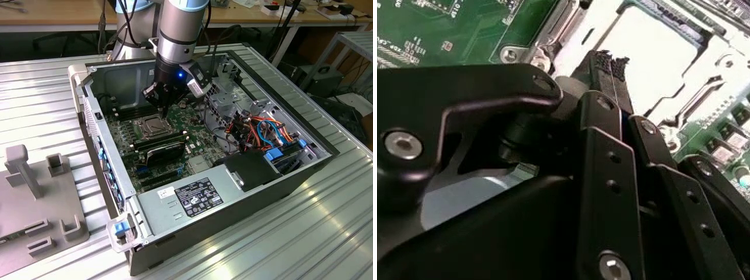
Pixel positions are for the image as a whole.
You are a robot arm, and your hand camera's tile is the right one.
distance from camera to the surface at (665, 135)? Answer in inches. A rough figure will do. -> Around 8in.
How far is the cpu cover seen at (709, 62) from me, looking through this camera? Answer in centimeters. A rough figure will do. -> Around 18cm.
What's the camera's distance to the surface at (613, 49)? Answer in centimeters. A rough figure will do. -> Around 17cm.
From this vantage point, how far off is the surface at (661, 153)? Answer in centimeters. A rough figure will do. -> Around 12cm.
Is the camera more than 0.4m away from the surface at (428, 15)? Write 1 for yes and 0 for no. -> 0
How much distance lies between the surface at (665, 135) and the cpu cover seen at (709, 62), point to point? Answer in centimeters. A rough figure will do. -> Around 4cm.
